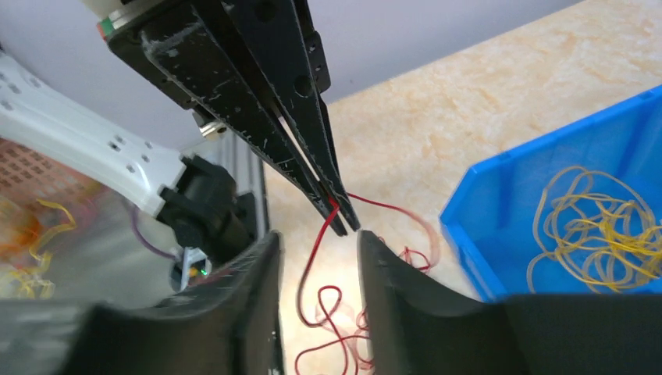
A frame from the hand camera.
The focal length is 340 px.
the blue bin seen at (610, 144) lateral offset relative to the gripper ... 27 centimeters right
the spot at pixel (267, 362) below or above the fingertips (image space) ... below
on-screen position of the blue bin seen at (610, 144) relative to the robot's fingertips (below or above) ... above
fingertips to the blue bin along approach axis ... 16 centimeters
